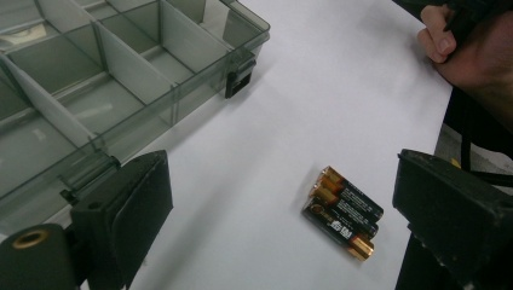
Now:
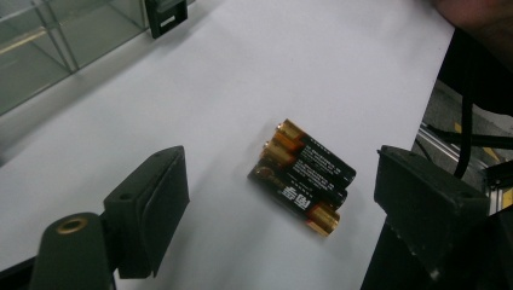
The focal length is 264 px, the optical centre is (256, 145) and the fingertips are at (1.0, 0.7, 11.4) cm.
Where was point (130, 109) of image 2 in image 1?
[211, 155]
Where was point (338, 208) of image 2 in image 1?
[371, 238]
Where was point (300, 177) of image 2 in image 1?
[342, 212]
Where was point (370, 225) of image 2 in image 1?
[395, 254]
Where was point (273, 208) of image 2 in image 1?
[322, 237]
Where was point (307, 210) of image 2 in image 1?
[350, 240]
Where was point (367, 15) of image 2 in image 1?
[382, 76]
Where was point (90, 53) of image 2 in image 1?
[184, 113]
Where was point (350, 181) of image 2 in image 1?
[379, 217]
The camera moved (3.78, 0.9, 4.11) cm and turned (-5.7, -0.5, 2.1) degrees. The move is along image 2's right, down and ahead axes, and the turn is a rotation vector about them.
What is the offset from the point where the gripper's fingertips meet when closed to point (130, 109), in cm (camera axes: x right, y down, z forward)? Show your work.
Same point in image 1: (211, 155)
Lens distortion: small
With the camera's turn undone = (211, 155) rotated by (5.7, 0.5, -2.1) degrees = (213, 130)
Shift in x = 213 - 130 = 83 px
Pixels from centre = 213 - 256 = -43 px
Depth = (focal length * move right - pixels from centre * move ahead) / shift = (264 * 3.78 - (-43) * 4.11) / 83 = (997.92 - (-176.73)) / 83 = 1174.65 / 83 = 14.2 cm
Right of the camera = (x - centre x) * depth / focal length = (130 - 256) * 14.2 / 264 = -6.8 cm
Down from the camera = (y - centre y) * depth / focal length = (109 - 145) * 14.2 / 264 = -1.9 cm
Offset = (right, down, depth) - fingertips = (-6.8, -1.9, 14.2) - (1.0, 0.7, 11.4) = (-7.8, -2.6, 2.8) cm
Between the fingers? no
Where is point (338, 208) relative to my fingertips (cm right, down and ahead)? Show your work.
Same point in image 1: (371, 238)
Lens distortion: small
With the camera's turn undone = (371, 238) rotated by (5.7, 0.5, -2.1) degrees = (373, 206)
Shift in x = 373 - 338 = 35 px
Pixels from centre = 373 - 256 = 117 px
Depth = (focal length * move right - pixels from centre * move ahead) / shift = (264 * 3.78 - 117 * 4.11) / 35 = (997.92 - 480.87) / 35 = 517.05 / 35 = 14.8 cm
Right of the camera = (x - centre x) * depth / focal length = (338 - 256) * 14.8 / 264 = 4.6 cm
Down from the camera = (y - centre y) * depth / focal length = (208 - 145) * 14.8 / 264 = 3.5 cm
Offset = (right, down, depth) - fingertips = (4.6, 3.5, 14.8) - (1.0, 0.7, 11.4) = (3.6, 2.8, 3.4) cm
Between the fingers? no
